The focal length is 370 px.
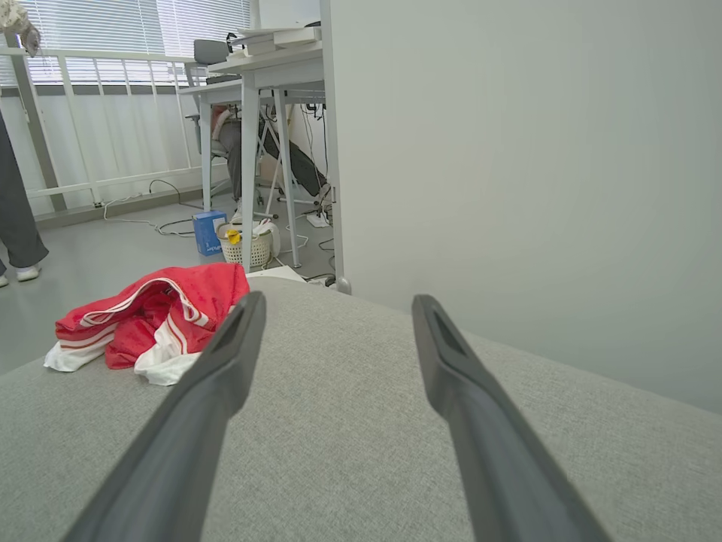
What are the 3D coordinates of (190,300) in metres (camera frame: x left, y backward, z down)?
(0.163, -0.338, 0.029)

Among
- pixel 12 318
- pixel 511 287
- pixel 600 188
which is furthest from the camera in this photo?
pixel 12 318

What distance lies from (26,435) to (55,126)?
8.322 feet

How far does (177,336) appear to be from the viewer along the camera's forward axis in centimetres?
34.2

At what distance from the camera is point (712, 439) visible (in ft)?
0.916

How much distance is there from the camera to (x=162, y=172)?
2.481m

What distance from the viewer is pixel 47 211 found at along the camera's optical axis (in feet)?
6.852

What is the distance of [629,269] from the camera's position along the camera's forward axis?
47.1 cm

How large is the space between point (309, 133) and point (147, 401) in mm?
2169

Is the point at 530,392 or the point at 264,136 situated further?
the point at 264,136

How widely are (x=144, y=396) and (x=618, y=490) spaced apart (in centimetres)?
34.8

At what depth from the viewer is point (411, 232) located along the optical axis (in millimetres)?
648

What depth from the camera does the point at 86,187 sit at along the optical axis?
2.164m

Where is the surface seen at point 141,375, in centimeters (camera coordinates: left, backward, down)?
(20.0, -31.7, 9.5)

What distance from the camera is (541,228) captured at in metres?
0.518

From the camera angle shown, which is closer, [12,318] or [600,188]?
[600,188]

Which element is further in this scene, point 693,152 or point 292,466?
point 693,152

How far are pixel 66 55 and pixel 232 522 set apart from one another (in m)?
2.767

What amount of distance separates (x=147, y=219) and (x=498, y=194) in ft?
7.423

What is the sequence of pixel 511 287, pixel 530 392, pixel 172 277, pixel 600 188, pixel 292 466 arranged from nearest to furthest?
pixel 292 466 → pixel 530 392 → pixel 172 277 → pixel 600 188 → pixel 511 287

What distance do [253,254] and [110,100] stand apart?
1.747m

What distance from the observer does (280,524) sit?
20.9cm

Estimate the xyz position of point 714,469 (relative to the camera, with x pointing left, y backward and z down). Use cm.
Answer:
(-23.2, -25.2, 13.0)
